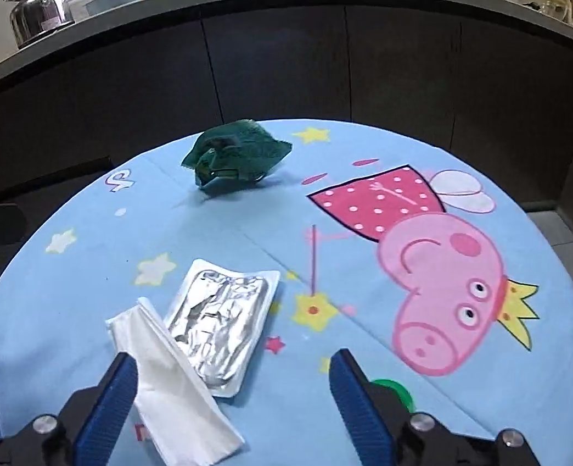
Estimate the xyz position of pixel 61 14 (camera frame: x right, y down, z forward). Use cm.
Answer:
(-72.0, -79.4, 78.9)

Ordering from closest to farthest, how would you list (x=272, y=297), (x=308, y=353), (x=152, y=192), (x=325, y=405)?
(x=325, y=405) < (x=308, y=353) < (x=272, y=297) < (x=152, y=192)

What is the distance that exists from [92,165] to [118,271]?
29.34 inches

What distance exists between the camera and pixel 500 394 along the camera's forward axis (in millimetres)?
158

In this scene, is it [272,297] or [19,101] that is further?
[19,101]

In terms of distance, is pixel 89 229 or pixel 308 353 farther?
pixel 89 229

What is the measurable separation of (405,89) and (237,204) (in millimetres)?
722

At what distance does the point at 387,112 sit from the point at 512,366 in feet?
2.662

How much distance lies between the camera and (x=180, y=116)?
0.801 meters

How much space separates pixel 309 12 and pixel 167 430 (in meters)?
0.824

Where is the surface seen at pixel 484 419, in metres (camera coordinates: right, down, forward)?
(0.120, 0.101, 0.149)

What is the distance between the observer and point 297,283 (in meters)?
0.240

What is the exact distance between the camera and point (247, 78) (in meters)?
0.763

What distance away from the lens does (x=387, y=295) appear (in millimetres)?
225

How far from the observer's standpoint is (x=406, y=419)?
0.076m

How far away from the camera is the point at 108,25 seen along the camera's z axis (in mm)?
605

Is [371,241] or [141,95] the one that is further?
[141,95]

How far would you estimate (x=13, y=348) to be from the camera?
7.78 inches

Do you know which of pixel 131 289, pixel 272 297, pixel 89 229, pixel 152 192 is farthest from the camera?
pixel 152 192

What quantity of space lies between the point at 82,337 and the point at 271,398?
0.150 metres

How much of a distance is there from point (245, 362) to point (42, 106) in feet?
3.008

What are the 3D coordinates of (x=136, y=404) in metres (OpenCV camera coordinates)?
(-0.080, 0.093, 0.154)

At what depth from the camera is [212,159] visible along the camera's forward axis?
30.9 cm
